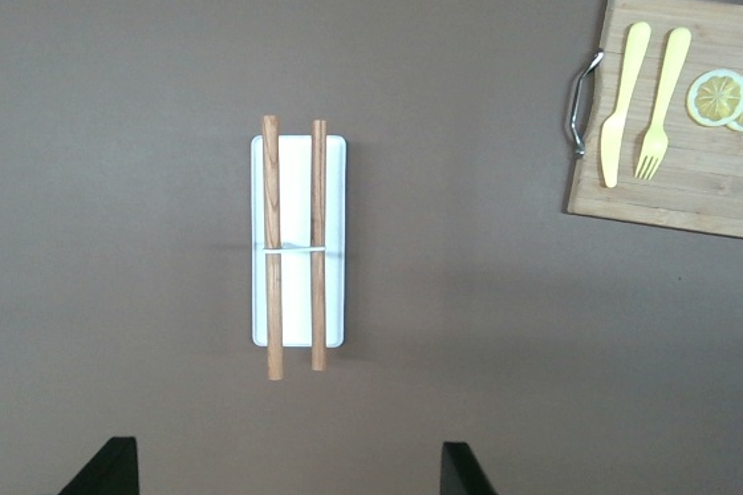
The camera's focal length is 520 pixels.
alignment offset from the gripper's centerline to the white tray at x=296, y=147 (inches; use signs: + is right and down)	[-0.7, -6.6]
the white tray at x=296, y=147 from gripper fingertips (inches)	17.5
